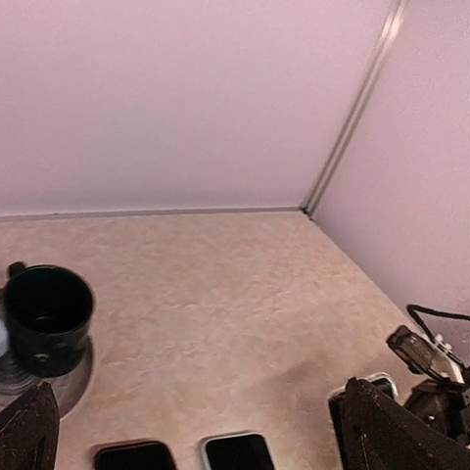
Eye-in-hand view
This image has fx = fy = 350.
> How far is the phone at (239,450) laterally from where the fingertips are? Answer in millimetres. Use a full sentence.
The lateral shift required before the jaws line up with the phone at (239,450) is 47mm to the right.
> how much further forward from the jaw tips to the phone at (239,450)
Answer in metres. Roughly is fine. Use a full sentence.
Along where the gripper points, the separation between its tips and the phone at (239,450) is 0.12m.
